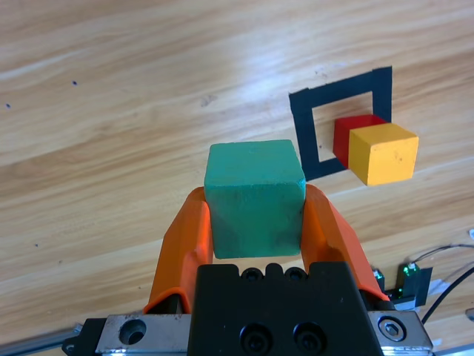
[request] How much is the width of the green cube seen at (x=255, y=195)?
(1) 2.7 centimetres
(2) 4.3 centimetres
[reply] 2
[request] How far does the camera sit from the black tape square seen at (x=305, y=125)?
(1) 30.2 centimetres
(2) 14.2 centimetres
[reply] 1
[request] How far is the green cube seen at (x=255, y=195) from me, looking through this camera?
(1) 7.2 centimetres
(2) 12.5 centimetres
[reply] 2
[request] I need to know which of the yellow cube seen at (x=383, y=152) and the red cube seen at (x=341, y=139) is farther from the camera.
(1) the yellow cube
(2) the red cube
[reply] 2
